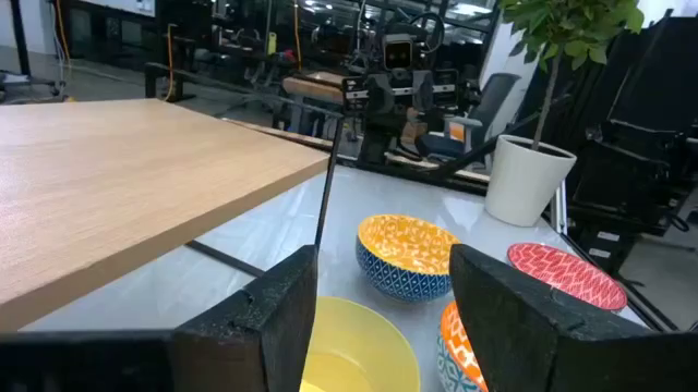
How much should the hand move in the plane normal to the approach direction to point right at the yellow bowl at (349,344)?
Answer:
left by 1.3 cm and down by 15.7 cm
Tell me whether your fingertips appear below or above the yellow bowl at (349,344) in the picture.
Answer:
above
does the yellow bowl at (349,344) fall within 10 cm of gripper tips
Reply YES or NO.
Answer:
NO
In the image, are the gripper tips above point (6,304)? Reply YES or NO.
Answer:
YES
